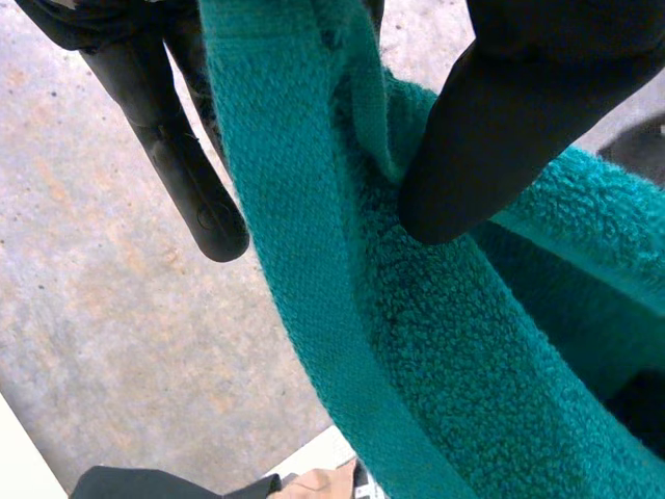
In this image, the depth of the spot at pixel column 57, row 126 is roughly 67.8 centimeters.
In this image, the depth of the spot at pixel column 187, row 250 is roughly 71.2 centimeters.
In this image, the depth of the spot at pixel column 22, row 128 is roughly 66.5 centimeters.
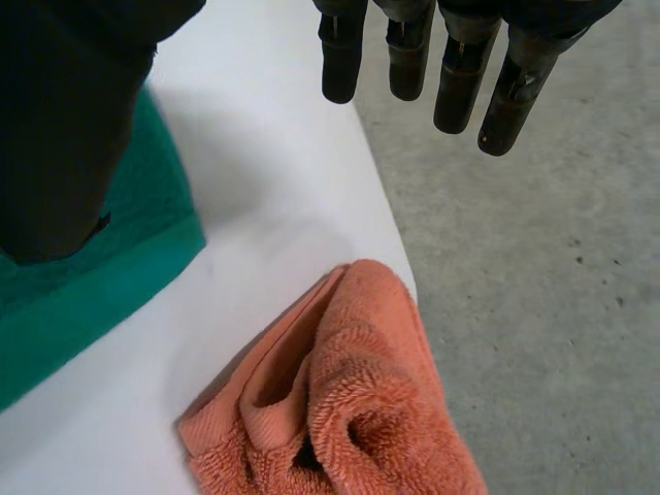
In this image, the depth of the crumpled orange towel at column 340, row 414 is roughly 14.7 centimeters.
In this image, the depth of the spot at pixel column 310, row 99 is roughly 38.8 centimeters.
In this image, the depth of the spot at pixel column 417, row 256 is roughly 57.7 centimeters.
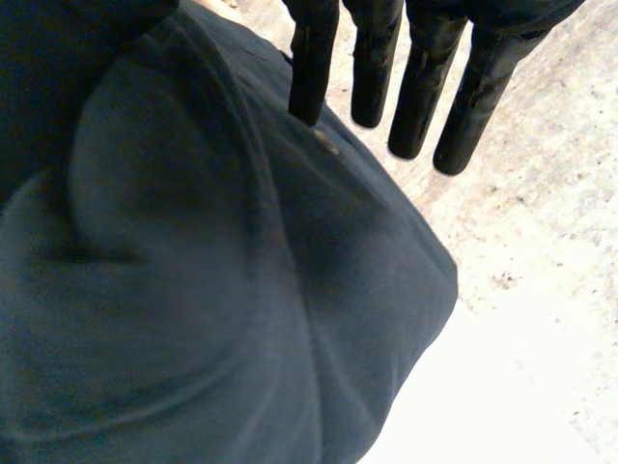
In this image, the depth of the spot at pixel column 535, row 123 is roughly 55.5 centimeters.
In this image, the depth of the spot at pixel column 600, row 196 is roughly 51.6 centimeters.
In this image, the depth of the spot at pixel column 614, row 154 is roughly 51.1 centimeters.
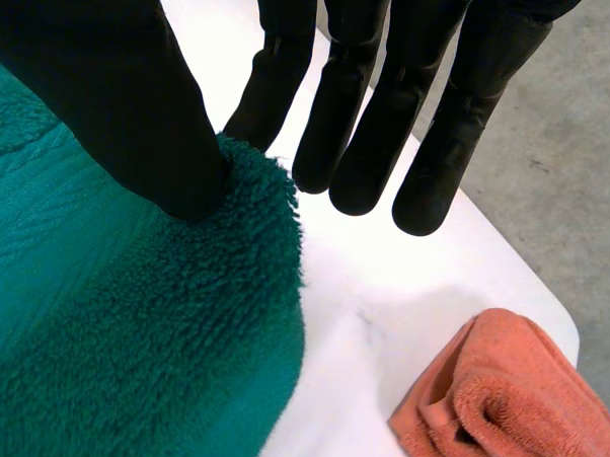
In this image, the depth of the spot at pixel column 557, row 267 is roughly 61.4 centimeters.
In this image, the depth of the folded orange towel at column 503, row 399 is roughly 26.6 centimeters.
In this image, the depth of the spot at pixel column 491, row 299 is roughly 50.6 centimeters.
